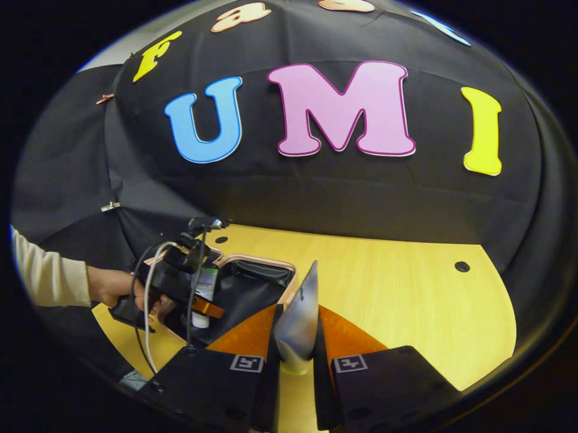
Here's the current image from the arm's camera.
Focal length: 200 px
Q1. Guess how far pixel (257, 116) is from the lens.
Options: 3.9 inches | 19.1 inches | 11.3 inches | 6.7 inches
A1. 19.1 inches

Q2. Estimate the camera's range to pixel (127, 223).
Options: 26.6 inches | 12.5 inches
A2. 26.6 inches

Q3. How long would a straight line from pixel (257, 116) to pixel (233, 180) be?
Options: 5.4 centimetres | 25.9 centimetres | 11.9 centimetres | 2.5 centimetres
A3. 25.9 centimetres

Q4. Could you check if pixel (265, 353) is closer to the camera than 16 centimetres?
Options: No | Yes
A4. Yes

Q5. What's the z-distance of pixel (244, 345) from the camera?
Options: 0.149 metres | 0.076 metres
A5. 0.076 metres

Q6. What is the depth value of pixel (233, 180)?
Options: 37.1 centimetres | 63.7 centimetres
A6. 63.7 centimetres

